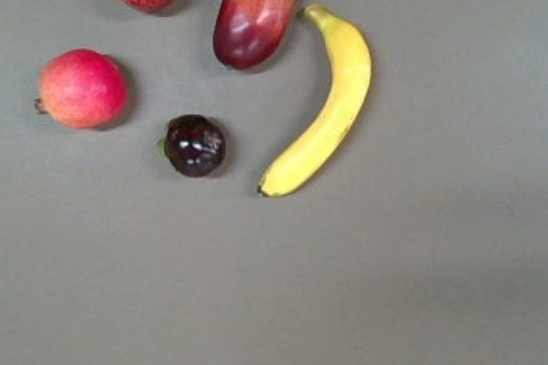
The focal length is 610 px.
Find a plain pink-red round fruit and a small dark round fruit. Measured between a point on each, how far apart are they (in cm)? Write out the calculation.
Plain pink-red round fruit: at (80, 90), depth ≈ 56.2 cm
Small dark round fruit: at (194, 143), depth ≈ 57.3 cm
Gap across the image ≈ 11.6 cm
Depth gap = 57.3 − 56.2 = 1.1 cm
Distance = √(gap across the image² + depth gap²) = √(11.6² + 1.1²) = 11.7 cm
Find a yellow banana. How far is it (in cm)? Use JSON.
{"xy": [324, 108], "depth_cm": 58.1}
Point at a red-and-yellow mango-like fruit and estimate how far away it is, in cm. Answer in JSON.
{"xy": [257, 7], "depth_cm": 55.1}
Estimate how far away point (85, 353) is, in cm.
66.0
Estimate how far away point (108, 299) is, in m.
0.650
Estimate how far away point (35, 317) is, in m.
0.657
